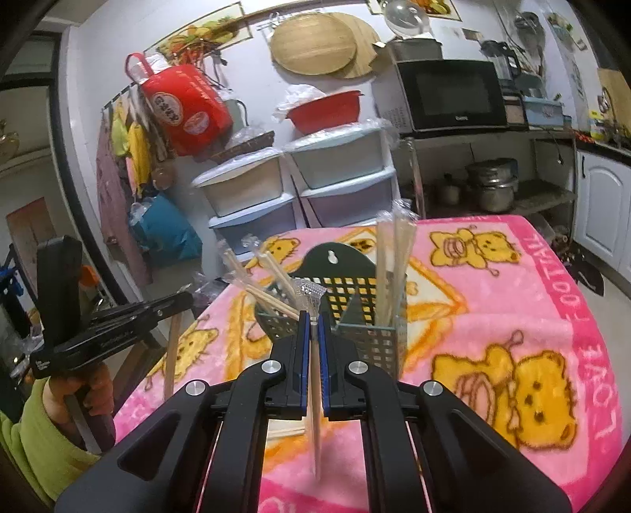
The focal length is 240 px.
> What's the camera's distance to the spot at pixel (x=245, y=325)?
0.452 m
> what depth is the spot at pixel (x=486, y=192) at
0.775 m
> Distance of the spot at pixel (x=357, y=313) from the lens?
0.281 m
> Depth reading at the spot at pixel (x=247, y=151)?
0.762 m
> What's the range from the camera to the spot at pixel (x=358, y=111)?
0.726 m
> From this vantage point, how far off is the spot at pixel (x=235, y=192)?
0.794 m
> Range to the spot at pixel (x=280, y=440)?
0.229 m
